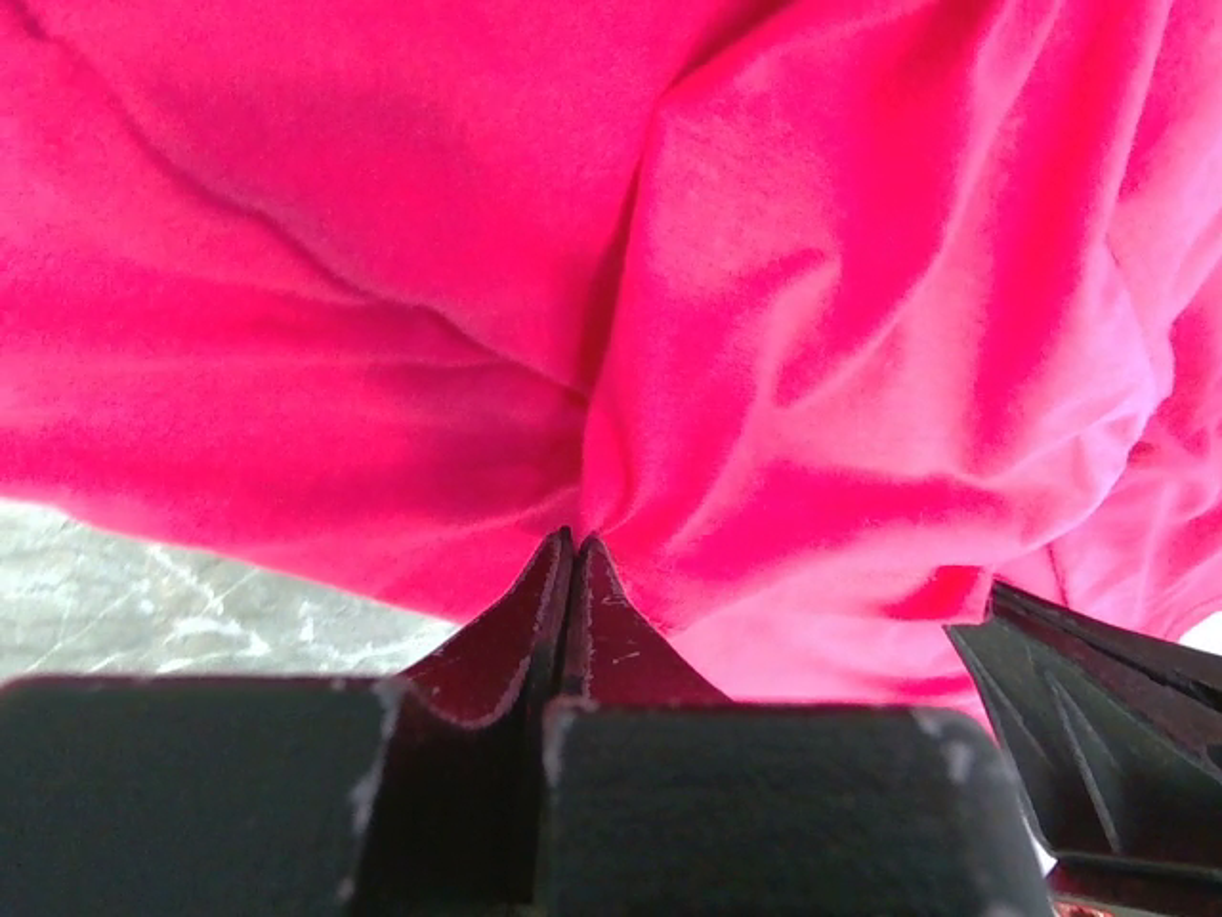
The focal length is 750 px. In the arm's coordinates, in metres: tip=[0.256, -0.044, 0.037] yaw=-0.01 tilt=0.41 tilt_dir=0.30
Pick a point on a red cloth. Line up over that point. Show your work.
Red cloth: pixel (821, 300)
Where the gripper would land: (545, 484)
Error right in the image ≈ 0.051 m
Error up in the image ≈ 0.043 m
Image right, in the arm's axes = (cos(yaw), sin(yaw)) = (cos(-0.01), sin(-0.01)) = (1.000, -0.010)
Image up, in the arm's axes = (-sin(yaw), cos(yaw)) = (0.010, 1.000)
Move = error right * image right + error up * image up = 0.051 * (1.000, -0.010) + 0.043 * (0.010, 1.000) = (0.051, 0.042) m
Goal = tip + move = (0.256, -0.044) + (0.051, 0.042) = (0.307, -0.002) m
Distance to move = sqrt(0.051^2 + 0.042^2) = 0.066 m
Already lined up (within 0.02 m)? 0.066 >= 0.02, so no
